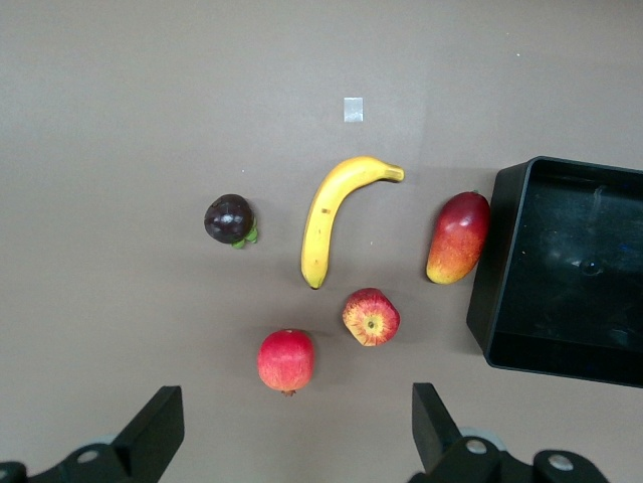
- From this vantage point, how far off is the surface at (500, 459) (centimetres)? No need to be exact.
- About 10cm.
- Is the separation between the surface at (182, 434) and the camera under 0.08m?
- No.
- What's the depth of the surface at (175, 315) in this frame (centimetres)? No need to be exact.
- About 54cm.
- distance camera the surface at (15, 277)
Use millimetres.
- About 539mm.
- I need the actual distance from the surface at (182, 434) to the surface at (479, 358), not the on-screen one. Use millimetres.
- About 485mm.
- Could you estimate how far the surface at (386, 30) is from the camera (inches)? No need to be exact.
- About 19in.
